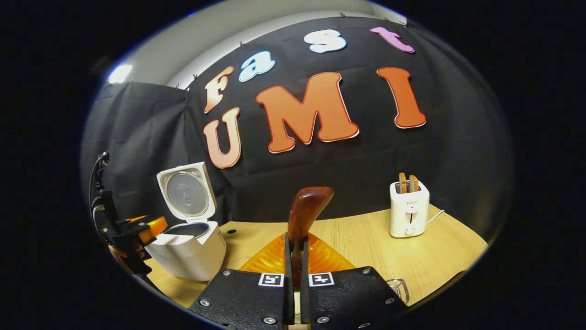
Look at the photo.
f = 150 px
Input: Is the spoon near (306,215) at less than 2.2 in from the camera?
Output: Nope
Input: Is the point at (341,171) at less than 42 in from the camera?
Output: Yep
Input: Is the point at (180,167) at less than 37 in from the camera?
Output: Yep
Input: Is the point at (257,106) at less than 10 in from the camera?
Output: Nope
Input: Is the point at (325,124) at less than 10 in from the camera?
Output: Nope
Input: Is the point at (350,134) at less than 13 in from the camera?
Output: Nope
